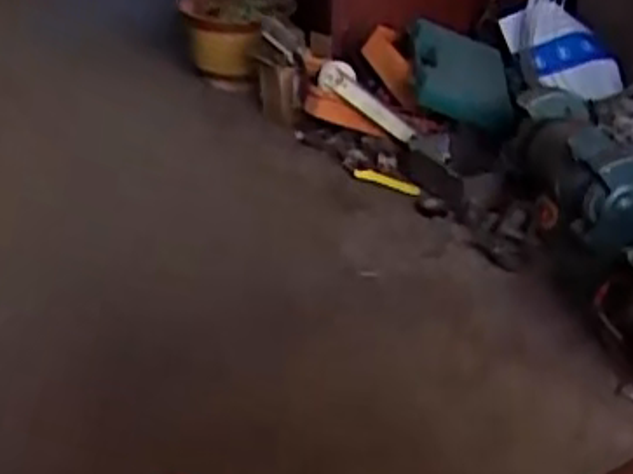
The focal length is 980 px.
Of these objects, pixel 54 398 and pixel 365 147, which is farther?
pixel 365 147

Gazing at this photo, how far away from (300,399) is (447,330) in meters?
0.251

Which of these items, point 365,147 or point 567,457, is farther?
point 365,147

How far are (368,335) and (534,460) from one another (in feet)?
1.193

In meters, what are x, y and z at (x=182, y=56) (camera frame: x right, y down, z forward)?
(-0.305, -0.412, 2.265)

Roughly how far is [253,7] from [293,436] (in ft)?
3.237

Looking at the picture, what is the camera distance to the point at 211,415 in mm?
1467

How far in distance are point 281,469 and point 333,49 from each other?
0.860 metres

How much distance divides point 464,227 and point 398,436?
1.185 ft

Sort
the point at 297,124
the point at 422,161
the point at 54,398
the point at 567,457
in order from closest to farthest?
the point at 567,457, the point at 54,398, the point at 422,161, the point at 297,124

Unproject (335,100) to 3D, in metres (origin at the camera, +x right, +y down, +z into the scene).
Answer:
(0.036, -0.247, 1.779)

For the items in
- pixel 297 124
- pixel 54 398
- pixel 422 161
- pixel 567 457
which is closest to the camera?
pixel 567 457

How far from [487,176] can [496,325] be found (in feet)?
0.939

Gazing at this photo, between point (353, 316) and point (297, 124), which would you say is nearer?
point (353, 316)

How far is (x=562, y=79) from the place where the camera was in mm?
1669

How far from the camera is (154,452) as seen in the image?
1.440 m

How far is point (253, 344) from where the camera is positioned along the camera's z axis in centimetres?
145.0

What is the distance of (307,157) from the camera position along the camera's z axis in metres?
1.879

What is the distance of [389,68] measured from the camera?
69.64 inches

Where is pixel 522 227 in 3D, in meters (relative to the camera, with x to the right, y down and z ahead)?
(0.344, -0.016, 1.616)

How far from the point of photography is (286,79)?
1976 millimetres

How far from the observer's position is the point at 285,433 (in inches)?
59.08

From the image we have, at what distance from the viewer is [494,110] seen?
5.792ft
